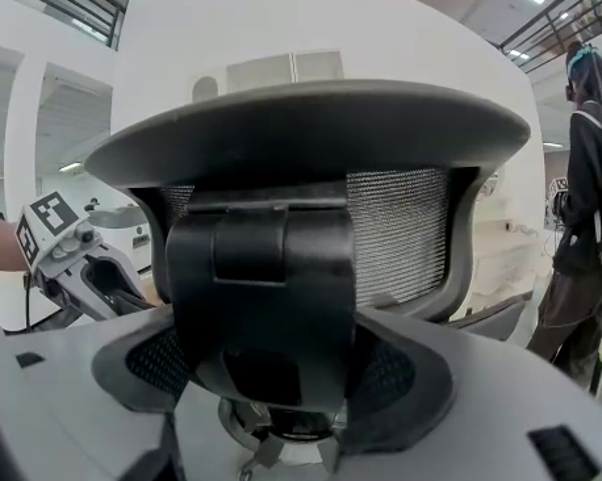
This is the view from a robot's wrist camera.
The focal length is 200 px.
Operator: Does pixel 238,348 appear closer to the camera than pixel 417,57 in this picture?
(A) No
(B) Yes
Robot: (B) Yes
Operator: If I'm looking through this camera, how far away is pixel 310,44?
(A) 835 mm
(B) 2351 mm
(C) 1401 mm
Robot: (A) 835 mm
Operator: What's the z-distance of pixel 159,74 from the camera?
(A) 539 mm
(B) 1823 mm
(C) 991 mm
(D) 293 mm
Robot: (C) 991 mm
